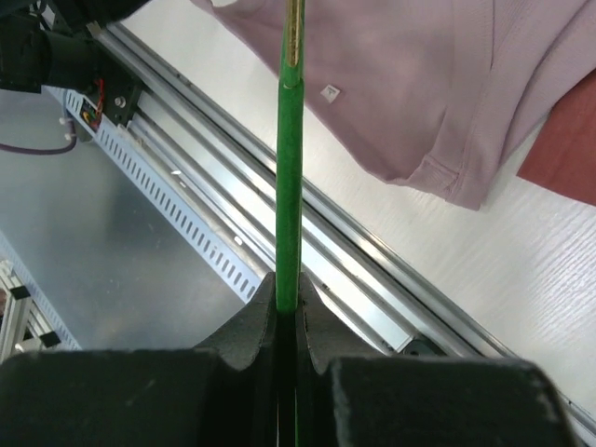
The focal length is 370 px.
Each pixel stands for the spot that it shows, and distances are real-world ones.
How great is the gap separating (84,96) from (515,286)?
22.19 inches

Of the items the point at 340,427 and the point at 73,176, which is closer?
the point at 340,427

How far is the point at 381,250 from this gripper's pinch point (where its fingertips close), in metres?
0.181

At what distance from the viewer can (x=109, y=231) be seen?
52.3 cm

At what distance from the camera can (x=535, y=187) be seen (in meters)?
0.247

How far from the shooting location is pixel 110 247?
52.8cm

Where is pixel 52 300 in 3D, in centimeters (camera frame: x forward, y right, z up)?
(65.4, -44.5, -13.4)

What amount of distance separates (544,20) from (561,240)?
0.143 meters

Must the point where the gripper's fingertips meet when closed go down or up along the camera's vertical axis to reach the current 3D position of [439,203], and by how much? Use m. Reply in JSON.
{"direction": "up", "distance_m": 0.038}

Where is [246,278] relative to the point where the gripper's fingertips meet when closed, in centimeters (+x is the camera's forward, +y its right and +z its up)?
(24.9, -5.3, -3.7)

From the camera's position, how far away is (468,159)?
0.875 ft

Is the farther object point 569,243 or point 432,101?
point 432,101

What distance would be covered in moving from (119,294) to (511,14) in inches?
21.84

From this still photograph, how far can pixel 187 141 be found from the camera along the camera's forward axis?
1.358 feet

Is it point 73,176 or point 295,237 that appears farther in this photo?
point 73,176

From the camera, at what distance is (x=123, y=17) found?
247 millimetres

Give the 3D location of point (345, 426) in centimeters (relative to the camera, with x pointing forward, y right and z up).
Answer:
(3.1, 0.4, -1.7)

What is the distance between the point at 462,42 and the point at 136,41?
14.59 inches

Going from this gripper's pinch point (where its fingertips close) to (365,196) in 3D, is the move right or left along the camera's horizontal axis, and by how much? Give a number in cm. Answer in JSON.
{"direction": "right", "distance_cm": 6.2}

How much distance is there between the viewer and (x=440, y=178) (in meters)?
0.279

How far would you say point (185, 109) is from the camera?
408mm

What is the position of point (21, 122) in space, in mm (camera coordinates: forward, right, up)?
(612, -469, 177)

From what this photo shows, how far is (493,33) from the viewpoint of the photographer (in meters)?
0.246

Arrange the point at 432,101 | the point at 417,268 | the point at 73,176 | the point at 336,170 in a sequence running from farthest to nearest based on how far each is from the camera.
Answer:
the point at 73,176 > the point at 336,170 > the point at 417,268 > the point at 432,101

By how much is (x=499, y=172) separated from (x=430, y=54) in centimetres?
10.1

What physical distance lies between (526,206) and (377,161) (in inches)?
4.44

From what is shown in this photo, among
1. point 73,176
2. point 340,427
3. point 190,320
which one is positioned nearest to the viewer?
point 340,427
